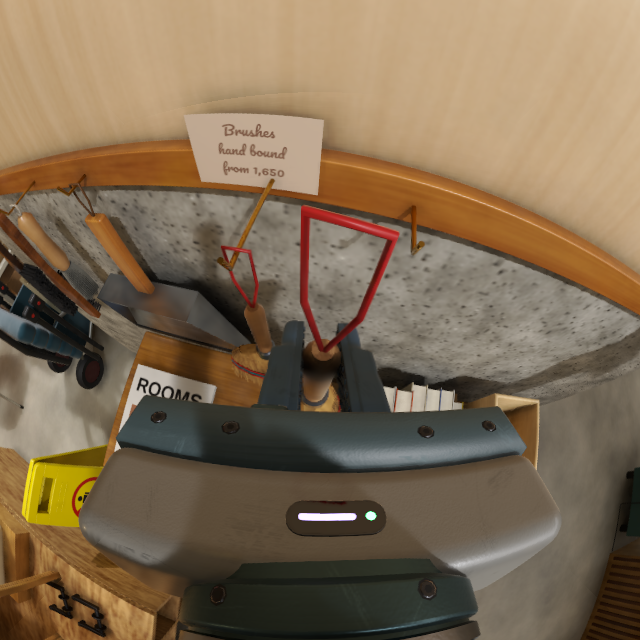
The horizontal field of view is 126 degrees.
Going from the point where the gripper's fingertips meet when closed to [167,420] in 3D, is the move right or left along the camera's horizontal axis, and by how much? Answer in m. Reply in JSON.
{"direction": "left", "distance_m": 0.040}

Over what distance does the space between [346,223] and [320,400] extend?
17.1 centimetres

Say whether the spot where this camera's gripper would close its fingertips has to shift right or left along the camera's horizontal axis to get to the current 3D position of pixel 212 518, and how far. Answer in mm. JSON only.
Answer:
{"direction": "left", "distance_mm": 20}

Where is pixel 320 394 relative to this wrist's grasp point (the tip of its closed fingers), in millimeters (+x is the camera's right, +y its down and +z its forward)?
(0, 36, 13)

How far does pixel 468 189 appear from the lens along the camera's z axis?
0.590 ft

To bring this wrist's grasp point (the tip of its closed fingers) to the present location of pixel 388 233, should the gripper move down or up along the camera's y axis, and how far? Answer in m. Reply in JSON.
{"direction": "up", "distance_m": 0.026}

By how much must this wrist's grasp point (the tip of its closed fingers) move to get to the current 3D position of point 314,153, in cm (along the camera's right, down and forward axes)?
(-0.4, -12.2, 0.9)

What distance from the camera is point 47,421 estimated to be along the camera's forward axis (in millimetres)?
1001

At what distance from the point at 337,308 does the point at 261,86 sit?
0.303 m

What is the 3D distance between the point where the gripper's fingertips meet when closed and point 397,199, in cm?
11.8

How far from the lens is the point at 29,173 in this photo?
0.651 feet

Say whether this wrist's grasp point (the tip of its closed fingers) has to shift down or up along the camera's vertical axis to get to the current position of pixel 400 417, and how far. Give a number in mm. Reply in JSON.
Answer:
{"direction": "down", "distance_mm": 17}

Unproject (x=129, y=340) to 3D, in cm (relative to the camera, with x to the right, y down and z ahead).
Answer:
(-76.2, 8.2, 98.7)

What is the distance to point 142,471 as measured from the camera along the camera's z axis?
0.162ft

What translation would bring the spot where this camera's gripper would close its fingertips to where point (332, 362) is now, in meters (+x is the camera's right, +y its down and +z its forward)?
(0.005, 0.008, -0.040)

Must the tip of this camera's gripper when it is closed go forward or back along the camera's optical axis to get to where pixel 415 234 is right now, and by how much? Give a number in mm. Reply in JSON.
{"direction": "forward", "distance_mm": 20}

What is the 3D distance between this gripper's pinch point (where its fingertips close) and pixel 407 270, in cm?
17.6

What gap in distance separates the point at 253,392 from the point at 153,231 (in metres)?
0.446

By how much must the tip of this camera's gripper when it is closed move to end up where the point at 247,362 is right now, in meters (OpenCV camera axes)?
(-0.093, 0.045, 0.200)

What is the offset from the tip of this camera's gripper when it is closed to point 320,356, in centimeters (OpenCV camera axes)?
(0.0, 0.5, -4.3)
